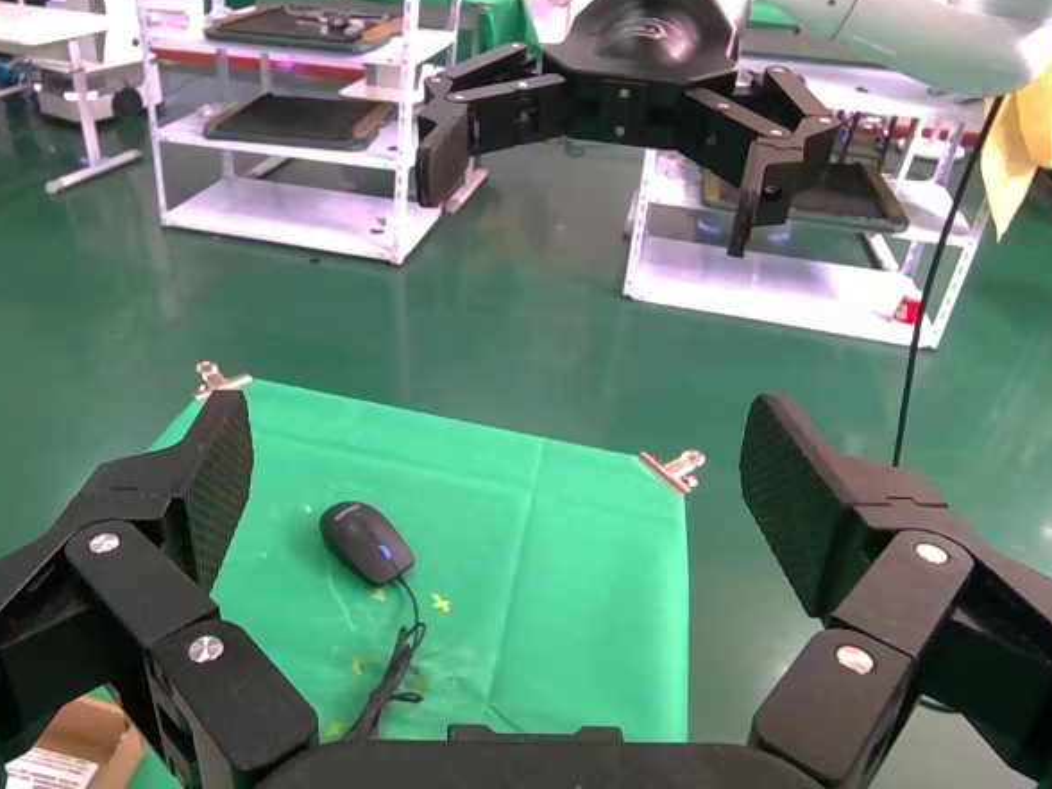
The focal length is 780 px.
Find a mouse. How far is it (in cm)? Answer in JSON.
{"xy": [365, 542], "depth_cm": 71.5}
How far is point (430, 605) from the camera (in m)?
0.70
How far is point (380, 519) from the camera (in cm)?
73.7
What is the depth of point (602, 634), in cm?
68.2
